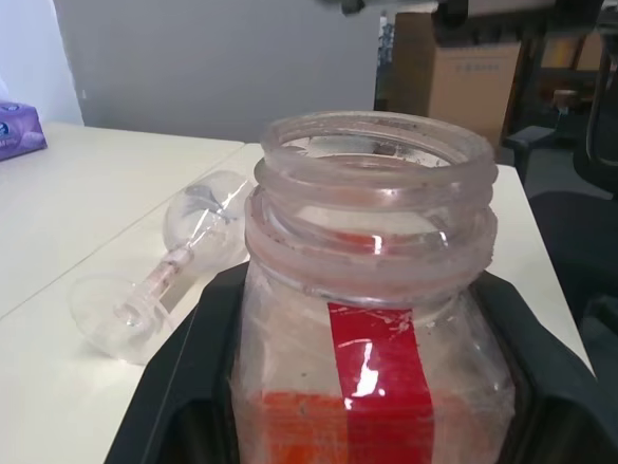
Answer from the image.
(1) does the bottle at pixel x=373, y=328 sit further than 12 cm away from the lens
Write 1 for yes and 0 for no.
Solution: 0
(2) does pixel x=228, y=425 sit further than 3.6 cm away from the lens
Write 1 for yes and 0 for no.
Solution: 1
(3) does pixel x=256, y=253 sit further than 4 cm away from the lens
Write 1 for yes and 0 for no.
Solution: 1
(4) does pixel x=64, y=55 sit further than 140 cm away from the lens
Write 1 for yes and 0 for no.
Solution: 0
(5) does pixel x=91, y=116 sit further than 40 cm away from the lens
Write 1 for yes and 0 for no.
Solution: 1
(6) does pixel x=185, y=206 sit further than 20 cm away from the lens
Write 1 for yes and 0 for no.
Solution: 1
